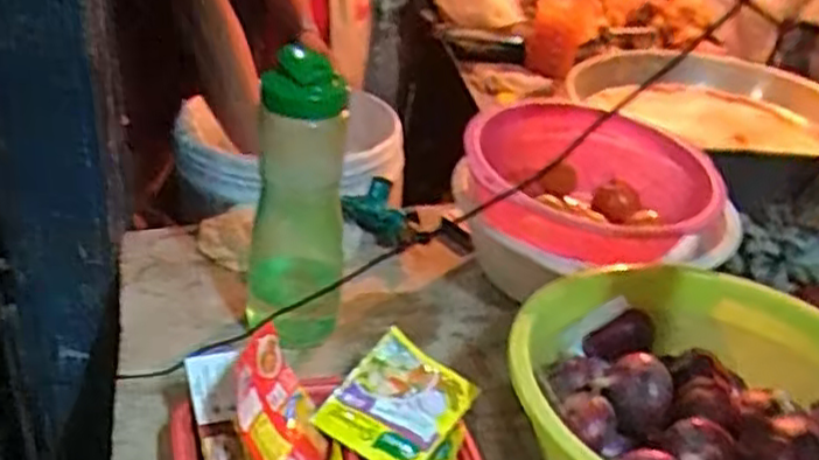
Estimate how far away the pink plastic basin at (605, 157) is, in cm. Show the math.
Opposite edges: (463, 157), (722, 220)
Real span ≈ 27.8 cm
Span in pixels = √((722 - 463)² + (220 - 157)²) = 267 px
Focal length ≈ 840 px
Depth = focal length × real span / span in pixels = 840 × 27.8 / 267 = 87.5 cm
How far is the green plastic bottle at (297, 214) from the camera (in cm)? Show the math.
Opposite edges: (311, 49), (289, 349)
Real span ≈ 26.7 cm
Span in pixels = √((311 - 289)² + (349 - 49)²) = 301 px
Depth = focal length × real span / span in pixels = 840 × 26.7 / 301 = 74.5 cm
